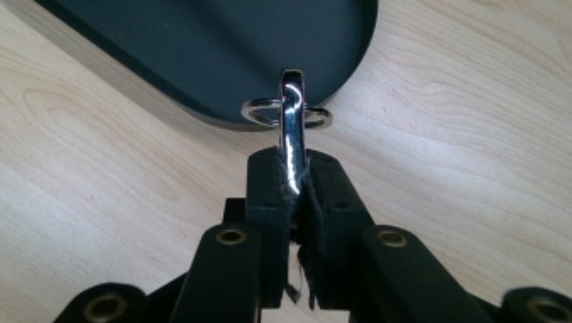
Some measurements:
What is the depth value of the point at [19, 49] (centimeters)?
23.5
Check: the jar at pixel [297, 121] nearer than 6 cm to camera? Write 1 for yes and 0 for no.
no jar in view
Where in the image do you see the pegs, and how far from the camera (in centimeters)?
not in frame
